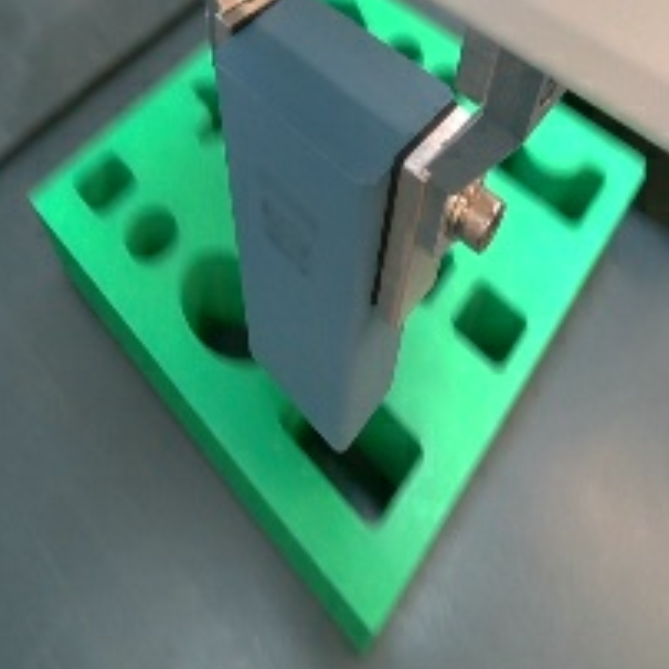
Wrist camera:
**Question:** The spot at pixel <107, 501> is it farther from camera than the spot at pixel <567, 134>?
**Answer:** No.

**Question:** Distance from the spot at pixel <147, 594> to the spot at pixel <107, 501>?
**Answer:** 4.1 cm.

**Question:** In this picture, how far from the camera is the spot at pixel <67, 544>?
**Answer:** 23.7 cm.

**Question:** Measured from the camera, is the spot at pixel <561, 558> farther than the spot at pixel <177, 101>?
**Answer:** No.

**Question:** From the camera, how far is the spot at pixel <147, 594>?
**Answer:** 23.1 cm.

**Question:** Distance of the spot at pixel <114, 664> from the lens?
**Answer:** 21.9 cm.

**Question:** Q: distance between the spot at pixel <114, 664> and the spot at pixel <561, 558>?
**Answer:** 20.4 cm.

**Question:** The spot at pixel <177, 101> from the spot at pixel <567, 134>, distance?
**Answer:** 21.8 cm.

